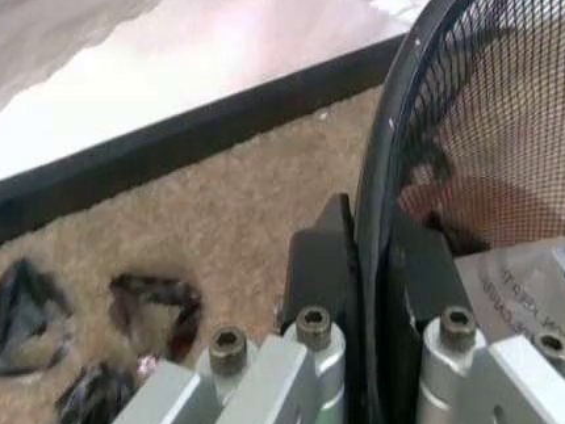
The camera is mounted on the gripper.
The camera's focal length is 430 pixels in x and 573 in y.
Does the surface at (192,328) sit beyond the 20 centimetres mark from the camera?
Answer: Yep.
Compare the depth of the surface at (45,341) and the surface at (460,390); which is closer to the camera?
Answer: The surface at (460,390).
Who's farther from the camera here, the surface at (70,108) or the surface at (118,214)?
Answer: The surface at (118,214).
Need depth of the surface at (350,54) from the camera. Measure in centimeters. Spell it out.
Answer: Thirty-six centimetres.
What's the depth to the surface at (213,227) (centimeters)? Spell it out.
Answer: Thirty-five centimetres.
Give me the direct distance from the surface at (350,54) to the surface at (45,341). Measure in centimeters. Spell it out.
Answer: Twenty-eight centimetres.
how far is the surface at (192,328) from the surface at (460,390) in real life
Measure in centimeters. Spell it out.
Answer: Twenty-seven centimetres.
